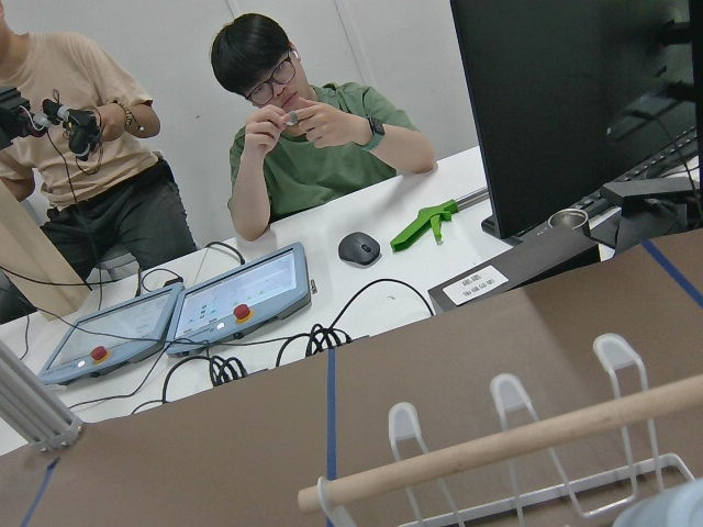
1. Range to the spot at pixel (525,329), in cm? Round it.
56
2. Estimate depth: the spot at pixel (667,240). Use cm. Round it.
58
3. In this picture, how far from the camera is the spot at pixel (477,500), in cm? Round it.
42
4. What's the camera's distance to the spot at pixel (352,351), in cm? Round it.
64
